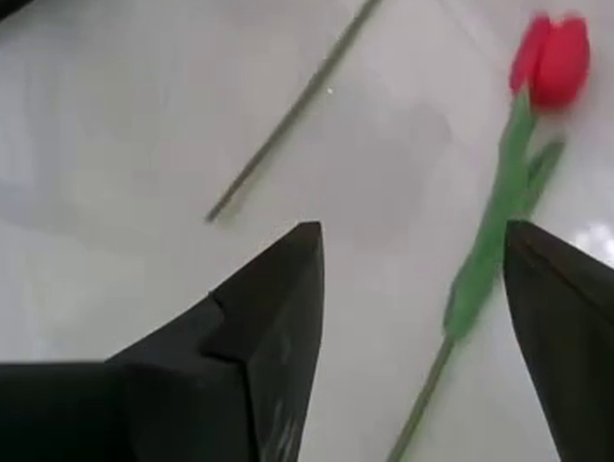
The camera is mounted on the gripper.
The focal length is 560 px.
1. State the distance between the gripper fingertips and the flower at (552, 56). Answer in a sentence.
Right now, the flower at (552, 56) is 167 mm from the gripper tips.
